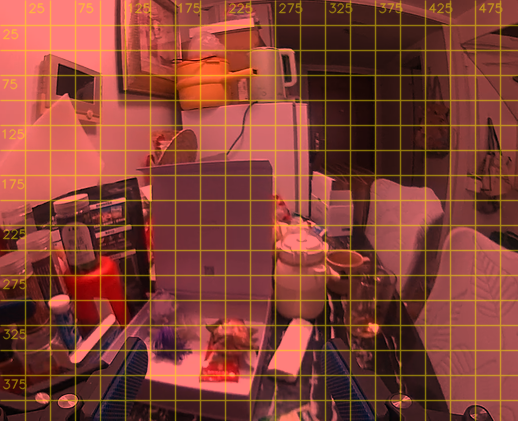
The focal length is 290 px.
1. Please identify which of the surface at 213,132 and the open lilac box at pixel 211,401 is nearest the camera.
Going with the open lilac box at pixel 211,401.
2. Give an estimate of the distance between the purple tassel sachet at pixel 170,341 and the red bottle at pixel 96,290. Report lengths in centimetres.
I get 14.1 cm.
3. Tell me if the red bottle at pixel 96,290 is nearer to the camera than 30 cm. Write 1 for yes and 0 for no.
0
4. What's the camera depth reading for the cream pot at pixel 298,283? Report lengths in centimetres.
The cream pot at pixel 298,283 sits about 47.2 cm away.
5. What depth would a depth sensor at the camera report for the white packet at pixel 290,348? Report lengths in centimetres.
Approximately 40.6 cm.
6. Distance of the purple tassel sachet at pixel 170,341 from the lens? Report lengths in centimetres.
That's 39.9 cm.
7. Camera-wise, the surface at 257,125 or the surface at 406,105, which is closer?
The surface at 257,125 sits closer.
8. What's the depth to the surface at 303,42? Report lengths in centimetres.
254.7 cm, roughly.
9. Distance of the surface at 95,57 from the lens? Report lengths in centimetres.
Estimated at 66.1 cm.
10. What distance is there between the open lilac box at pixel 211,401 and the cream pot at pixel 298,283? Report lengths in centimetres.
I'd say 24.4 cm.
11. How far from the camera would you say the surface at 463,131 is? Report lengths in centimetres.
153.7 cm.
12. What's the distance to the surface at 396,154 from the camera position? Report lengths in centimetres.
321.3 cm, roughly.
